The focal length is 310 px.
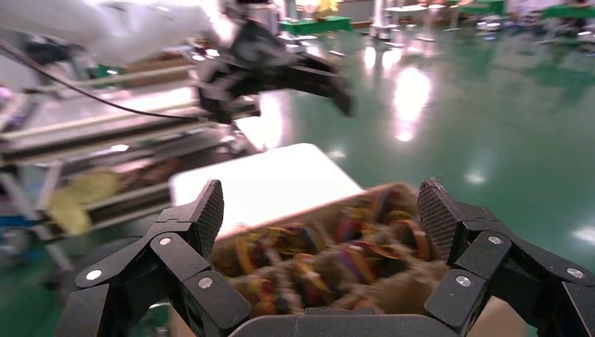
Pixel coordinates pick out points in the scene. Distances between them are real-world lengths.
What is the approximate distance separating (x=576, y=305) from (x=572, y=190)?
2.523 m

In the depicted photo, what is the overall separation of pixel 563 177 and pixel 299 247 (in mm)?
2381

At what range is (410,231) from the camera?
0.481 metres

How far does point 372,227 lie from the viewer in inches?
19.89

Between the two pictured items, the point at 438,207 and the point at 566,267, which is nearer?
the point at 566,267

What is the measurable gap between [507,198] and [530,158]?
594 millimetres

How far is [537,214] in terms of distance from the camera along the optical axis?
1.799 m

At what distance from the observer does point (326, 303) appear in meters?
0.415

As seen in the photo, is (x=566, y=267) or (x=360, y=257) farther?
(x=360, y=257)

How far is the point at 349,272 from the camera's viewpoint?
0.440 metres

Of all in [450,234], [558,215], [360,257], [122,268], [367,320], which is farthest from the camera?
[558,215]

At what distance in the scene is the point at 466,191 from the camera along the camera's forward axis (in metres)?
2.003

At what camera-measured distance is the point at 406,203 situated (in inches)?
21.77

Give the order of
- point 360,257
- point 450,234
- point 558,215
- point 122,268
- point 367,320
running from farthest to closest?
point 558,215, point 360,257, point 450,234, point 122,268, point 367,320

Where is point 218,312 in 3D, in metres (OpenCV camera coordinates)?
(-0.019, 0.033, 0.072)

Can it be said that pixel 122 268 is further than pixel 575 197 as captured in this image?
No

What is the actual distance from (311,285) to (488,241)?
13.36 inches

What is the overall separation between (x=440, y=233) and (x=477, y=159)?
8.272ft

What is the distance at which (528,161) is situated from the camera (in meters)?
2.233

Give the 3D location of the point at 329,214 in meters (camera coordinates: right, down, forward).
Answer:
(0.052, 0.073, 0.528)

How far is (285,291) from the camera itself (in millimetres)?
414

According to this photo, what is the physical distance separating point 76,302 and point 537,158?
9.371ft

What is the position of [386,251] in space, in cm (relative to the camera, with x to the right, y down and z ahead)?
(13.1, 12.0, 45.8)
